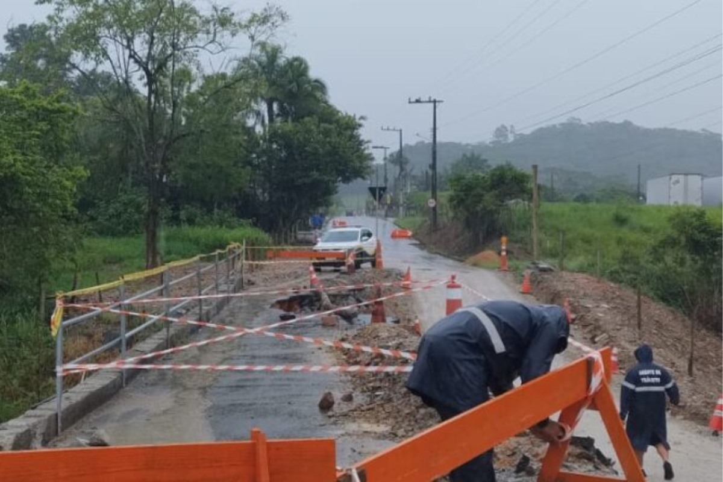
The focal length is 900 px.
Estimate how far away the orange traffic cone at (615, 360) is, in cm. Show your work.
Opposite edges: (614, 347), (615, 373)
Actual size ≈ 39.3 cm
Size in the image = sqrt((615 - 614)^2 + (373 - 347)^2) = 26 px
Depth = focal length * actual size / size in the image = 900 * 39.3 / 26 = 1360.4 cm
